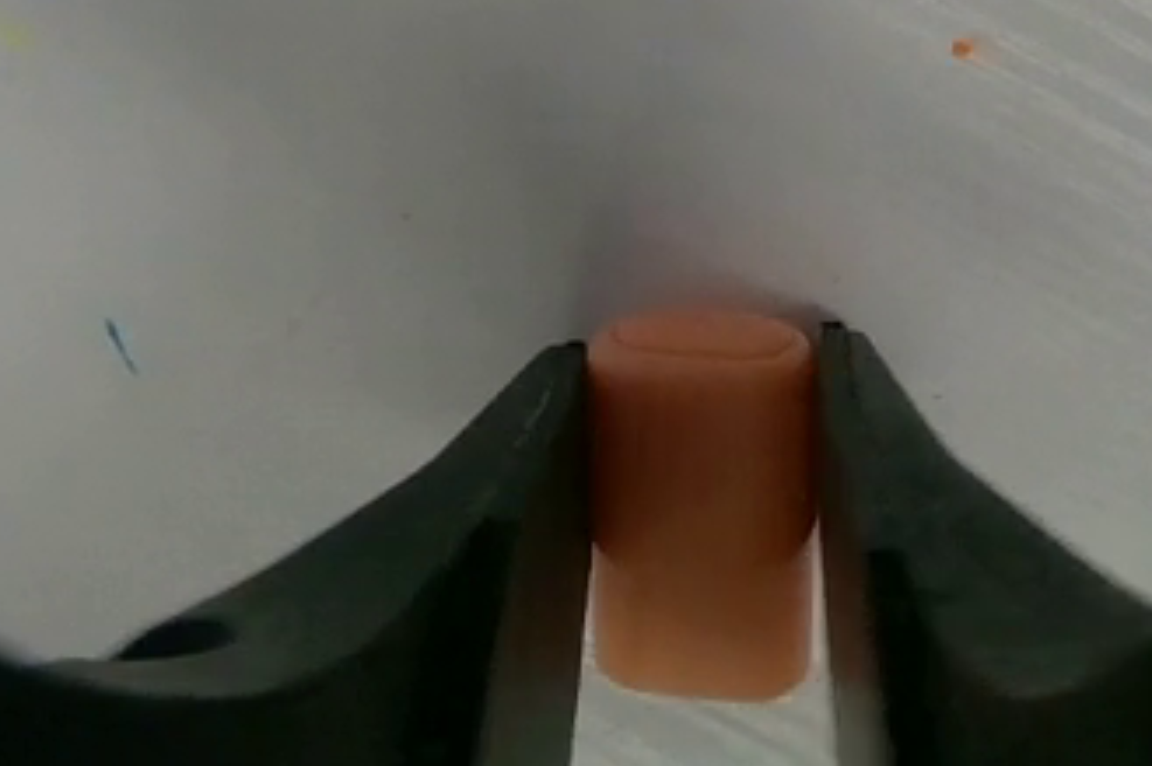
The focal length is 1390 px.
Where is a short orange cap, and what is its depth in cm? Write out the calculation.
Pixel: (698, 512)
Edges: (703, 306), (703, 697)
Size in the image = 697 - 306 = 391 px
True size ≈ 3.9 cm
Depth = focal length × true size / size in the image = 1390 × 3.9 / 391 = 13.9 cm
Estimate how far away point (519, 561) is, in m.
0.093
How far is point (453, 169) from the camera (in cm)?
14.9
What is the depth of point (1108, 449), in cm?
15.4
